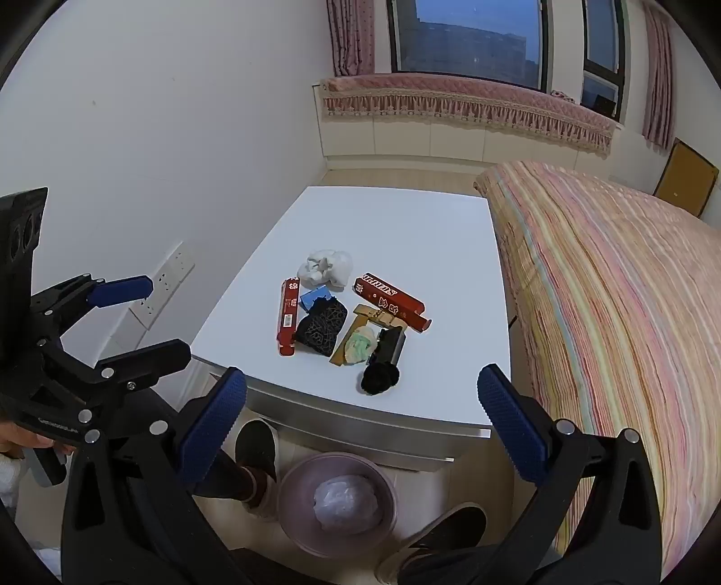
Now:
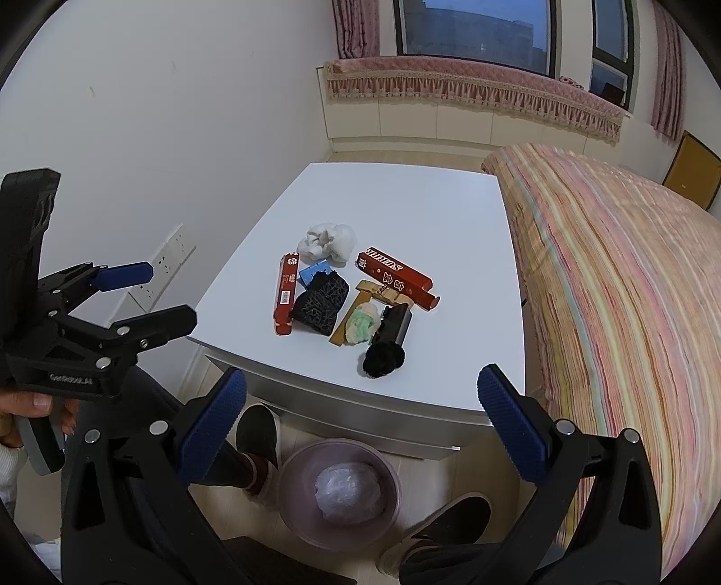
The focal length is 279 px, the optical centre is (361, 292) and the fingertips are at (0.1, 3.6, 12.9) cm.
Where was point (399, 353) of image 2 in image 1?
[394, 372]
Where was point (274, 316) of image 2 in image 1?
[277, 338]
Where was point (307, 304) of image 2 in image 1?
[309, 328]
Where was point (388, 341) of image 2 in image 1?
[384, 361]
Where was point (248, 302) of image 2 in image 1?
[252, 324]
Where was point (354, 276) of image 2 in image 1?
[352, 301]
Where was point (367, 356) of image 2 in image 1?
[364, 375]
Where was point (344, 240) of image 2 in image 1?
[342, 266]
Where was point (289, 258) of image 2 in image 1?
[290, 283]
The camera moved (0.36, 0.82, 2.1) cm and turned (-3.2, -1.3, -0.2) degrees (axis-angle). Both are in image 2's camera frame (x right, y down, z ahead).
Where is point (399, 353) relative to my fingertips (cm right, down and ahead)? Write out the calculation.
Same point in image 1: (394, 372)
Lens distortion: small
With the camera's turn undone = (394, 372) rotated by (3.2, 1.3, 0.2) degrees = (400, 356)
Parallax in y = 356 - 353 = 3 px, too small to triangulate
Estimated depth: about 21.2 cm
Right of the camera: about 3.0 cm
Down from the camera: about 4.8 cm
Offset = (right, down, depth) - fingertips = (3.0, 4.8, 21.2) - (0.1, 3.6, 12.9) = (2.9, 1.2, 8.3) cm
If I closed now, would that point be between the fingertips? no
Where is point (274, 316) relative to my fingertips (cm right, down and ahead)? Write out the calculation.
Same point in image 1: (277, 338)
Lens distortion: small
With the camera's turn undone = (277, 338) rotated by (3.2, 1.3, 0.2) degrees = (284, 322)
Parallax in x = 284 - 274 = 10 px
Pixels from centre = 284 - 361 = -77 px
Depth = (focal length * move right - pixels from centre * move ahead) / parallax = (279 * 0.36 - (-77) * 2.1) / 10 = (100.44 - (-161.7)) / 10 = 262.14 / 10 = 26.2 cm
Right of the camera: about -8.5 cm
Down from the camera: about 2.4 cm
Offset = (right, down, depth) - fingertips = (-8.5, 2.4, 26.2) - (0.1, 3.6, 12.9) = (-8.6, -1.2, 13.3) cm
If I closed now, would that point be between the fingertips? no
